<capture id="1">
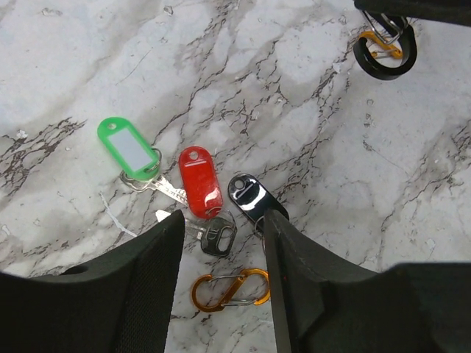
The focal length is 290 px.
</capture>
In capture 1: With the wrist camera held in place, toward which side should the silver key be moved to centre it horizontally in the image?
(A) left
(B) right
(B) right
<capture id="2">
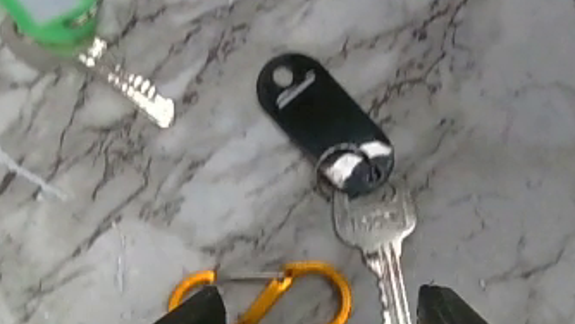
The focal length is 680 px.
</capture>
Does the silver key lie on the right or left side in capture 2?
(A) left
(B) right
(B) right
